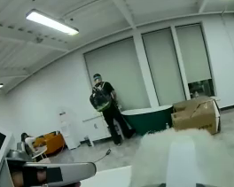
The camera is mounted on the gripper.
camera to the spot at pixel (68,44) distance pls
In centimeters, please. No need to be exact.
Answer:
412 cm
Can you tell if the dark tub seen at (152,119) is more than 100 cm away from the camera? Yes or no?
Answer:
Yes
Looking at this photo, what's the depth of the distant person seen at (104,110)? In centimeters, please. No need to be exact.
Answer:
329 cm
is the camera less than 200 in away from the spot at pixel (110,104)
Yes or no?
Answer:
Yes
